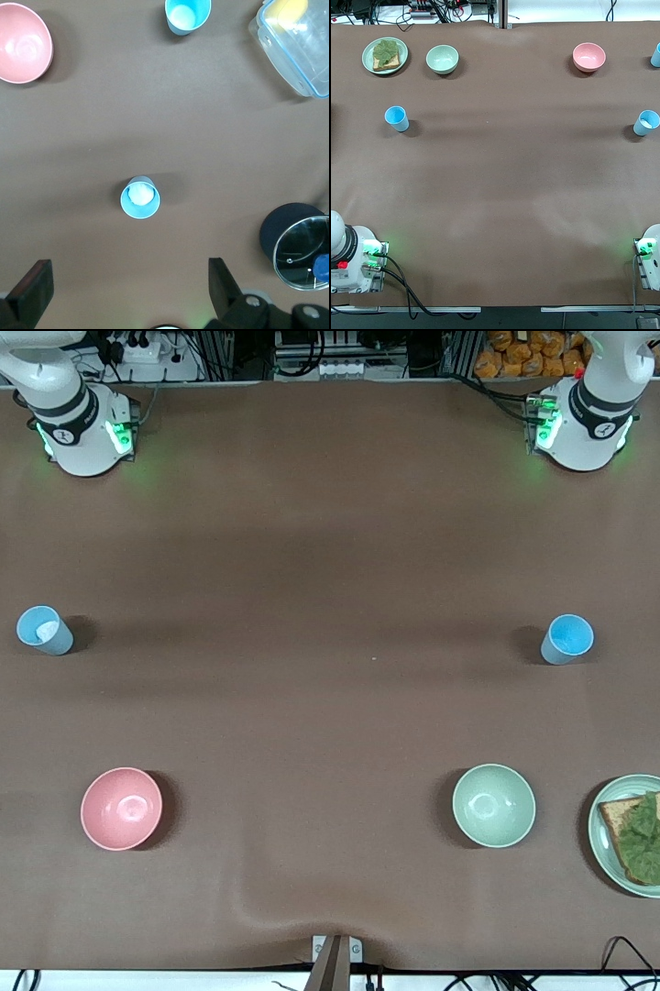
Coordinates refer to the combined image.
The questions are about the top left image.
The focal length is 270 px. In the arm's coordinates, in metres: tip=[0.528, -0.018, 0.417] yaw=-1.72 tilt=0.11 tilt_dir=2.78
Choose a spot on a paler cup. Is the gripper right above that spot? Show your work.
Paler cup: at (140, 197)
Where the gripper would land: (146, 149)
Error right in the picture ≈ -0.014 m
Error up in the picture ≈ -0.099 m
Picture right, in the arm's axes = (cos(yaw), sin(yaw)) = (cos(-1.72), sin(-1.72)) = (-0.149, -0.989)
Picture up, in the arm's axes = (-sin(yaw), cos(yaw)) = (0.989, -0.149)
Move = error right × picture right + error up × picture up = -0.014 × (-0.149, -0.989) + (-0.099) × (0.989, -0.149) = (-0.096, 0.029) m
Target = tip + move = (0.528, -0.018) + (-0.096, 0.029) = (0.432, 0.011) m
Length of the move = √((-0.096)² + 0.029²) = 0.100 m
Lined up (within 0.02 m)? 0.100 ≥ 0.02, so no
